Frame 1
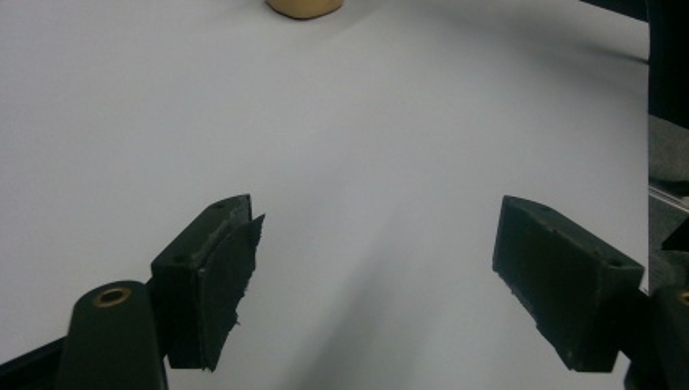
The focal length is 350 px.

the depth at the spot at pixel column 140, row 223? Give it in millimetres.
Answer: 182
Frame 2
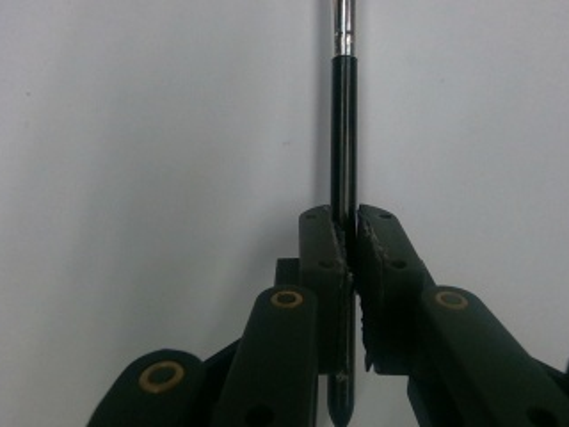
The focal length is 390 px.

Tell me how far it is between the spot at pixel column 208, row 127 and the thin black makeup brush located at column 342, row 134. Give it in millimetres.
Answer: 42
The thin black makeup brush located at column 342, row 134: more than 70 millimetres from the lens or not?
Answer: yes
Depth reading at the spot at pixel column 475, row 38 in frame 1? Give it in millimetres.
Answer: 348
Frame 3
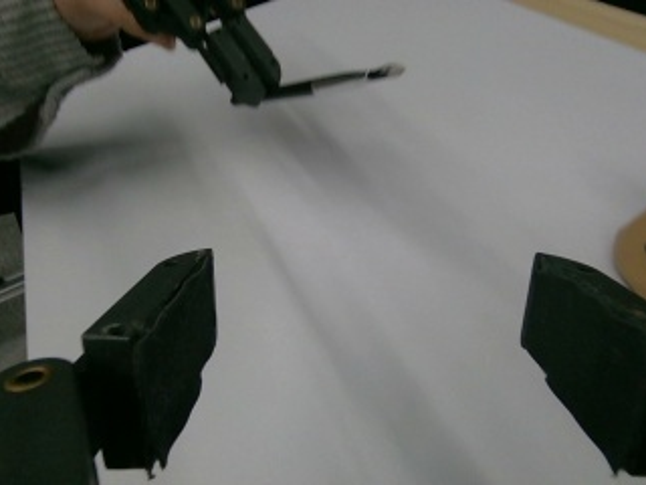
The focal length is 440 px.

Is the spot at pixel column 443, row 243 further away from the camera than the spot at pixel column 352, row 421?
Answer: yes
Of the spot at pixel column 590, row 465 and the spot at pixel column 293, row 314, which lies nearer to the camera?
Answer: spot at pixel column 590, row 465
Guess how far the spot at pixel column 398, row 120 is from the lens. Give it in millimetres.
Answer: 346
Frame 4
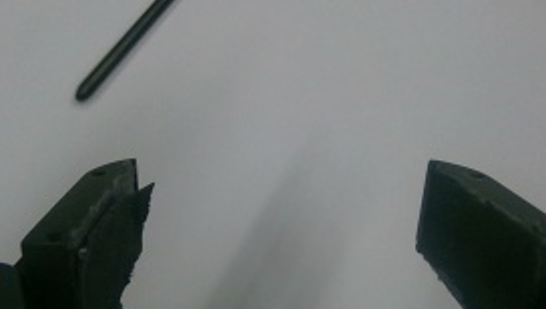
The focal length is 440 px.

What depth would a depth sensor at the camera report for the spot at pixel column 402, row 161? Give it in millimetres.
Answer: 206
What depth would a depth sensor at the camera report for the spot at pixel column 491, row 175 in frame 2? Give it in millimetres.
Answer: 116
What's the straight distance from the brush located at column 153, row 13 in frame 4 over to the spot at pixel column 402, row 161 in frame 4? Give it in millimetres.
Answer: 147
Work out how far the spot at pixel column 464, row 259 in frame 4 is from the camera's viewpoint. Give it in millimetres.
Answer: 87
